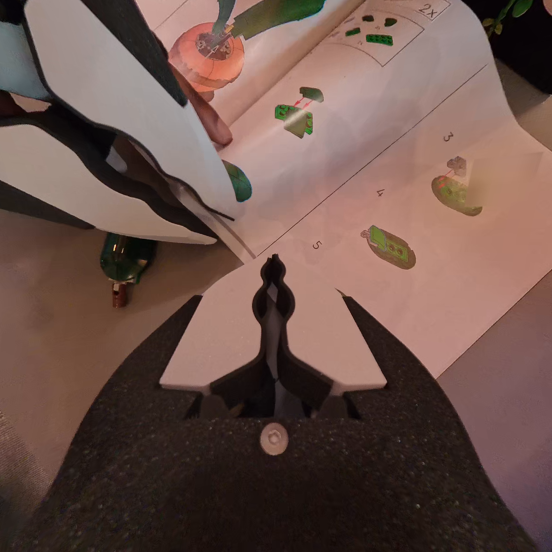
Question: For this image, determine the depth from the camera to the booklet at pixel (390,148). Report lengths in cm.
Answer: 14.5 cm

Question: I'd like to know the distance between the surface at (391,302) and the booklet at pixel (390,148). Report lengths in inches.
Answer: 3.7 in

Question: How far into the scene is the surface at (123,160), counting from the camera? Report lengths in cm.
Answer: 16.1 cm

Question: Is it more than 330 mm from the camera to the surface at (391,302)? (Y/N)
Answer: N

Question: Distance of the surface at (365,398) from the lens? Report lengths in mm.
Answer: 61 mm

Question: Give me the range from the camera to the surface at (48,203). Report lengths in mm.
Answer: 94 mm

